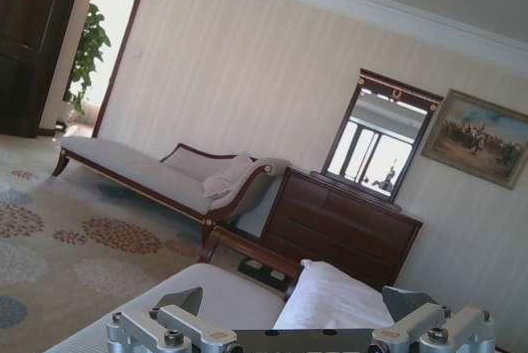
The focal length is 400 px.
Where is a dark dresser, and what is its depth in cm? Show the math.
Position in the image: (324, 221)
Edges: (274, 204), (406, 256)
Size in pixels = √((406 - 274)² + (256 - 204)²) = 142 px
True size ≈ 113.4 cm
Distance from the camera = focal length · true size / size in pixels = 400 · 113.4 / 142 = 319.4 cm
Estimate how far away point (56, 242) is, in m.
2.371
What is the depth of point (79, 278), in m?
2.098
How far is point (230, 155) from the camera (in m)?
3.862
